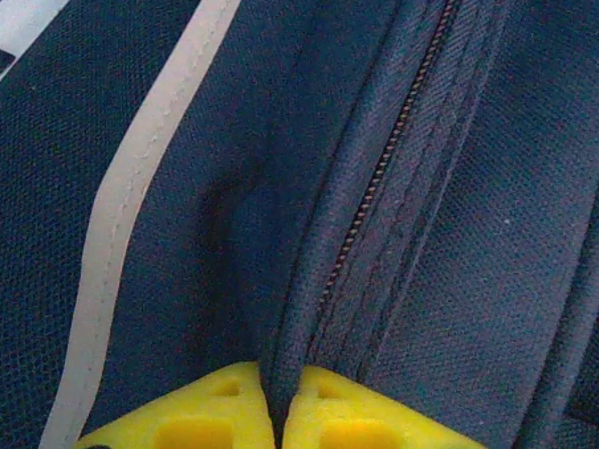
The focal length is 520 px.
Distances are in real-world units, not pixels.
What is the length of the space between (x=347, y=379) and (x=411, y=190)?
0.109ft

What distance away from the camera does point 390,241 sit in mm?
88

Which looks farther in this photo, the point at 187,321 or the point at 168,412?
the point at 187,321

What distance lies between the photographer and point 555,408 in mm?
99

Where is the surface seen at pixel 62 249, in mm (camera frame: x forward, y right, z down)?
(114, -53, 6)

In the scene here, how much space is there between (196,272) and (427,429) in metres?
0.062

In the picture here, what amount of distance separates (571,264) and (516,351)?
0.020 metres

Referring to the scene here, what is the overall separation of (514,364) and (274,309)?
0.048m

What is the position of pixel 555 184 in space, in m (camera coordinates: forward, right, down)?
(0.102, 0.050, -0.008)

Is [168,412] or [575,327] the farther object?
[575,327]

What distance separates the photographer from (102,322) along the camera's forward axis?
4.26 inches

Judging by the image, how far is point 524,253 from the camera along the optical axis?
0.099 metres

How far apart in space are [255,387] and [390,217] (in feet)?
0.115

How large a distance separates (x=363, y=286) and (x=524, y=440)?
0.044 meters

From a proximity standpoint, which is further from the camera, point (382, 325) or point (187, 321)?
point (187, 321)

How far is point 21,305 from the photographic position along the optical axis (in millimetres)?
111

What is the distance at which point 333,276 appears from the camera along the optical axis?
0.272ft

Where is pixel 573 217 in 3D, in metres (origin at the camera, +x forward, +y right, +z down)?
(0.101, 0.052, -0.001)

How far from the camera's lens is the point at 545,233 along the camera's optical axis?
0.100 metres

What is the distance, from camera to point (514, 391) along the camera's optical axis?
0.321 feet

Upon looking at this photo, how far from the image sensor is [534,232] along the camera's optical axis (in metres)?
0.100
